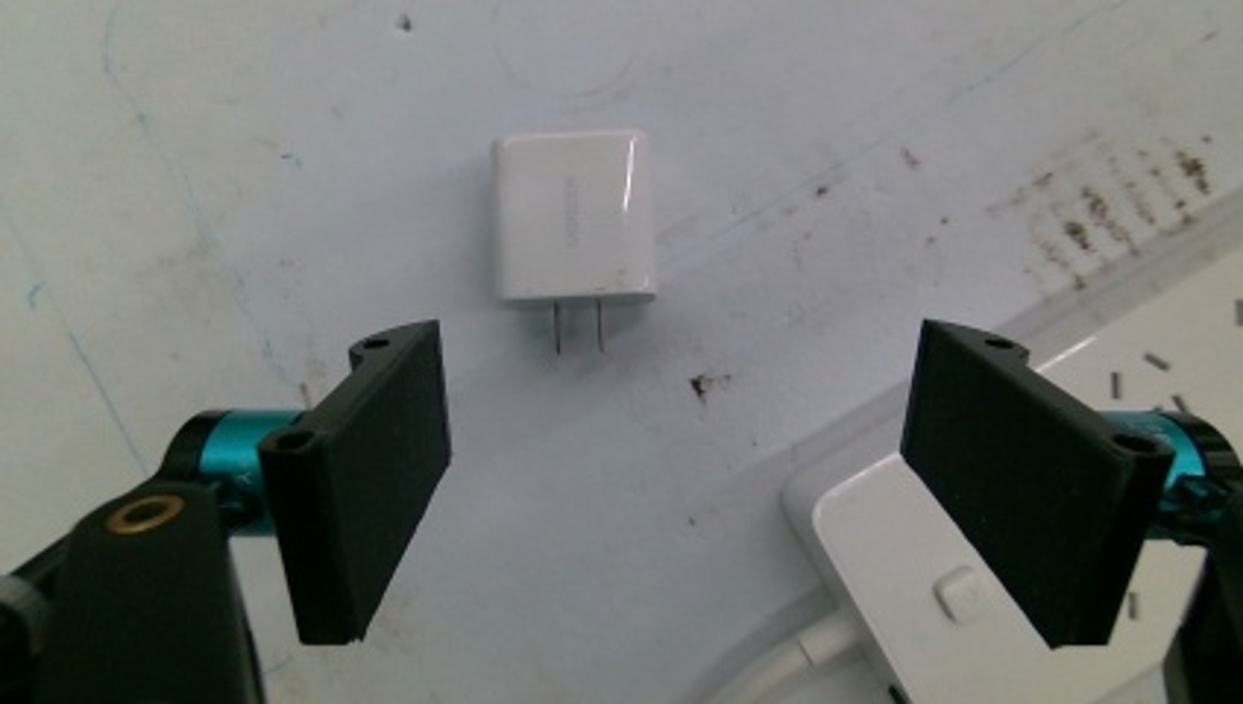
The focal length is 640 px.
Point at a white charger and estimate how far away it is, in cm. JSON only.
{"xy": [576, 256], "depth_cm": 18.0}
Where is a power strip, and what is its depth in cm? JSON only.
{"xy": [957, 649], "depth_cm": 17.2}
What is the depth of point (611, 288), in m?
0.180
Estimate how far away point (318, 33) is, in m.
0.211
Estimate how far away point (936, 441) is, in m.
0.101
